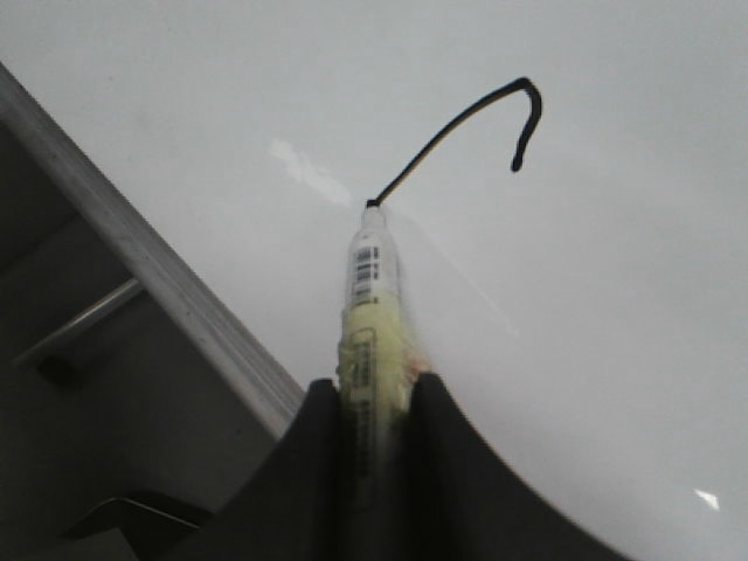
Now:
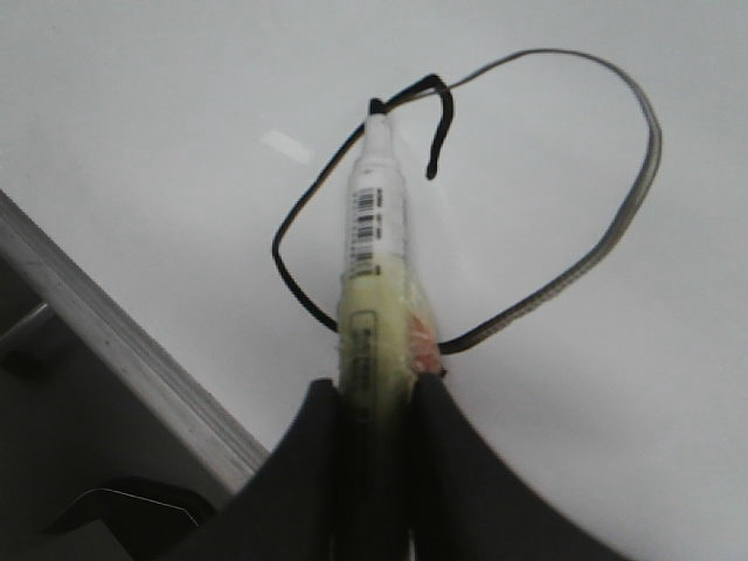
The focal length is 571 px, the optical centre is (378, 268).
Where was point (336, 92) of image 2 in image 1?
[426, 88]
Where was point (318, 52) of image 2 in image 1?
[412, 51]
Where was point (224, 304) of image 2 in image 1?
[303, 281]
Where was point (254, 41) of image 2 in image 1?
[352, 41]
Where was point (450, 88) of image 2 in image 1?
[536, 85]
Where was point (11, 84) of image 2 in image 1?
[120, 76]
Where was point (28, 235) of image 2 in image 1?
[122, 213]
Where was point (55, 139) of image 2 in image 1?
[157, 126]
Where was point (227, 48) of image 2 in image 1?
[326, 47]
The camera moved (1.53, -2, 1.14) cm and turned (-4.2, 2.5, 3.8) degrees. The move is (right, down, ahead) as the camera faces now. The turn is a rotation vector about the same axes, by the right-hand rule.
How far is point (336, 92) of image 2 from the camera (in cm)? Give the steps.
Match in image 1: (426, 88)
Lens distortion: small
Without the rotation = (426, 88) rotated by (4.2, -2.5, -3.8) degrees = (388, 39)
Parallax in y = 39 - 92 = -53 px
Pixels from centre = 39 - 268 = -229 px
Depth = (focal length * move down - pixels from centre * move ahead) / parallax = (571 * (-2) - (-229) * 1.14) / (-53) = (-1142 - (-261.06)) / (-53) = -880.94 / (-53) = 16.6 cm
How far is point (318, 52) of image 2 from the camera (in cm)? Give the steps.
Match in image 1: (412, 51)
Lens distortion: small
Without the rotation = (412, 51) rotated by (4.2, -2.5, -3.8) degrees = (371, 1)
Parallax in x = 371 - 318 = 53 px
Pixels from centre = 371 - 378 = -7 px
Depth = (focal length * move right - pixels from centre * move ahead) / parallax = (571 * 1.53 - (-7) * 1.14) / 53 = (873.63 - (-7.98)) / 53 = 881.61 / 53 = 16.6 cm
